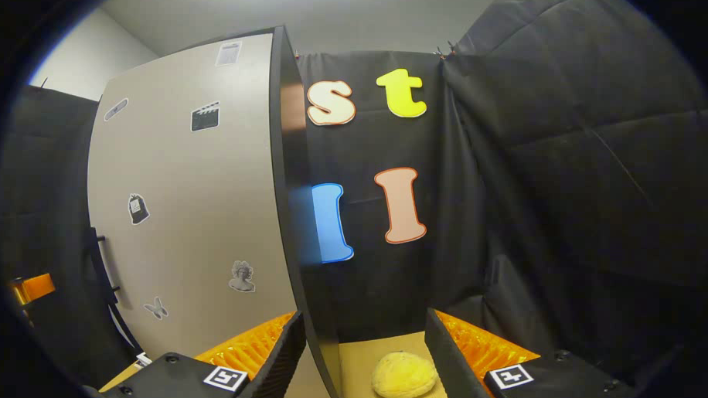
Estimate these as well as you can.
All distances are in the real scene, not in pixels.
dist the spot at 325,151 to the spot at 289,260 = 61.4 centimetres
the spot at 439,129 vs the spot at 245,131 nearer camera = The spot at 245,131
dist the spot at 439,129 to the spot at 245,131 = 81.2 centimetres
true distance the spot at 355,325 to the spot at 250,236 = 71.1 centimetres
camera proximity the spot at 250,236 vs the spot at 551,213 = The spot at 250,236
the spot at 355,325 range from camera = 80.2 centimetres
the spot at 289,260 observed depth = 30.6 centimetres
